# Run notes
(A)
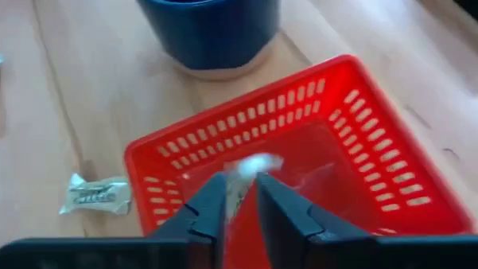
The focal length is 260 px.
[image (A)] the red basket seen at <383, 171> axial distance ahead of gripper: 0.05 metres
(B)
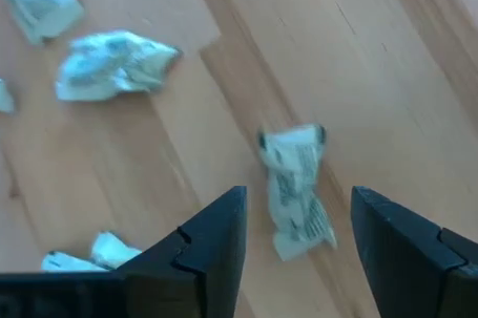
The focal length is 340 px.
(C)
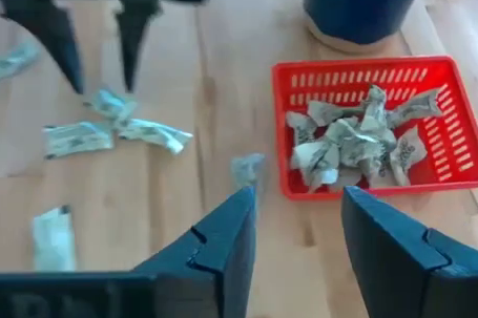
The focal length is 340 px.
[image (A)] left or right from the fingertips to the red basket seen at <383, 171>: right
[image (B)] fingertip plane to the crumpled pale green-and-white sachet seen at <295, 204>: 0.02 metres
